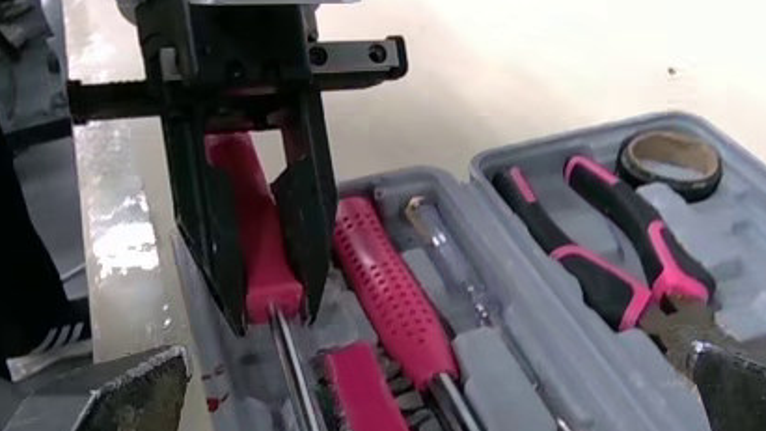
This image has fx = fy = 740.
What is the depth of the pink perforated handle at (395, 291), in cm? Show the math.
Actual size ≈ 2.0 cm
Edge pixels: (366, 309), (414, 280)
Size in pixels = √((414 - 366)² + (309 - 280)²) = 56 px
Distance from the camera = focal length · actual size / size in pixels = 740 · 2.0 / 56 = 26.4 cm
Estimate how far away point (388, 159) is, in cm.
34.4
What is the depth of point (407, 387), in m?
0.234
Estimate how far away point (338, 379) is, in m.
0.233
